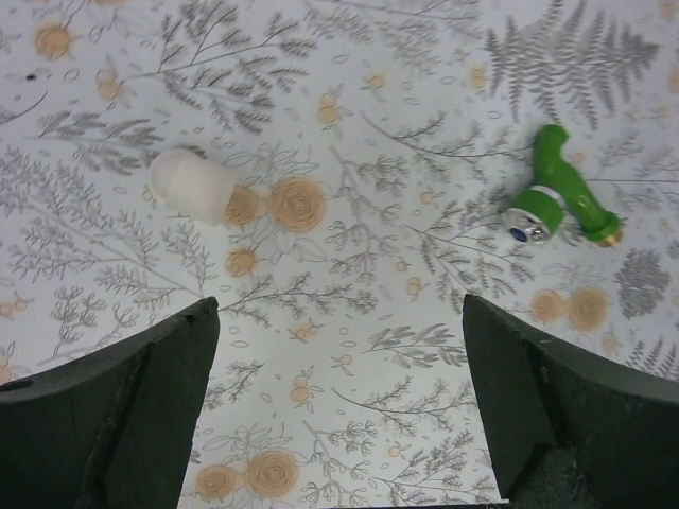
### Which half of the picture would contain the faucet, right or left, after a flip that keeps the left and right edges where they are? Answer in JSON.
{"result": "right"}

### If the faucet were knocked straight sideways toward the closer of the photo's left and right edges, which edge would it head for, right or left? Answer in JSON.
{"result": "right"}

